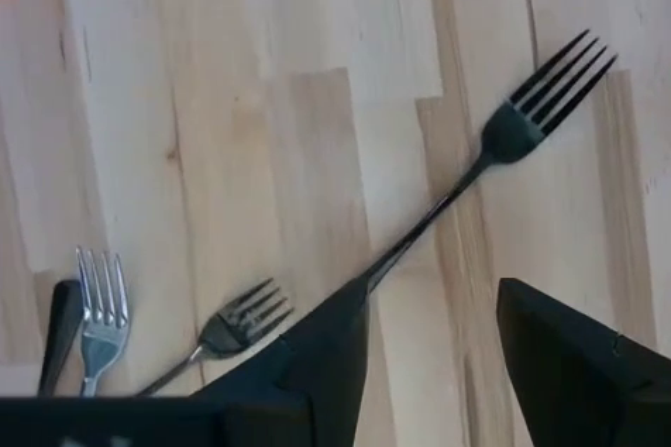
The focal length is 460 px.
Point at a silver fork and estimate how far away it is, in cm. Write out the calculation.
Location: (107, 312)
Endpoints: (84, 321), (129, 320)
Size in the image = sqrt((129 - 84)**2 + (321 - 320)**2) = 45 px
Actual size ~ 2.3 cm
Depth = focal length * actual size / size in the image = 460 * 2.3 / 45 = 23.5 cm
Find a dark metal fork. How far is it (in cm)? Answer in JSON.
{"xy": [244, 320], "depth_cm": 22.8}
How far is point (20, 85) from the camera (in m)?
0.228
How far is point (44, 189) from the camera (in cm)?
23.1
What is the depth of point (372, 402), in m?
0.228
